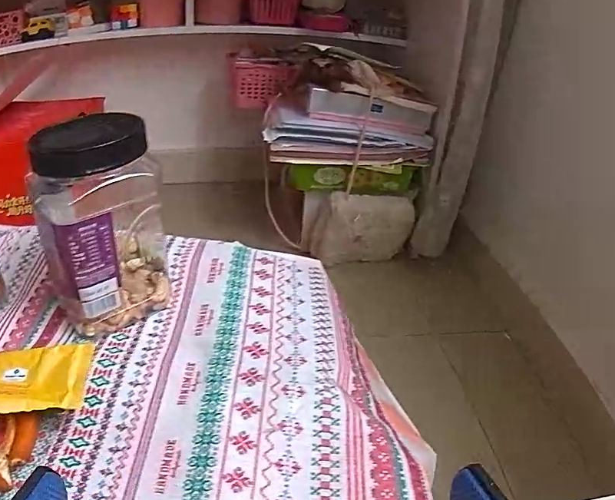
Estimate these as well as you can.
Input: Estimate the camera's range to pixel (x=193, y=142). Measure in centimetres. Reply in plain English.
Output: The camera sees pixel (x=193, y=142) at a depth of 123.5 cm.
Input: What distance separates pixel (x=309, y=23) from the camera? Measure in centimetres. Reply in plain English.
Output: Measured from the camera, pixel (x=309, y=23) is 95.5 cm away.
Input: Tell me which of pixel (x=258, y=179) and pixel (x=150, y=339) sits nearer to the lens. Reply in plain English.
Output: Comparing how far pixel (x=258, y=179) and pixel (x=150, y=339) are from the camera, the nearer is pixel (x=150, y=339).
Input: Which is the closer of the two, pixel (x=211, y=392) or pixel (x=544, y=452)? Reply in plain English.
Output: Of pixel (x=211, y=392) and pixel (x=544, y=452), the shallower in depth is pixel (x=211, y=392).
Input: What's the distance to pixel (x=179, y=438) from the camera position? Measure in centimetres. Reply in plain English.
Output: Seen from the camera, pixel (x=179, y=438) lies at a depth of 29.0 cm.
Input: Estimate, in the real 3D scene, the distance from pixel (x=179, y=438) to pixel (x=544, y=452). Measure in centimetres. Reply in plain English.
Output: The vector from pixel (x=179, y=438) to pixel (x=544, y=452) has a length of 59.3 cm.
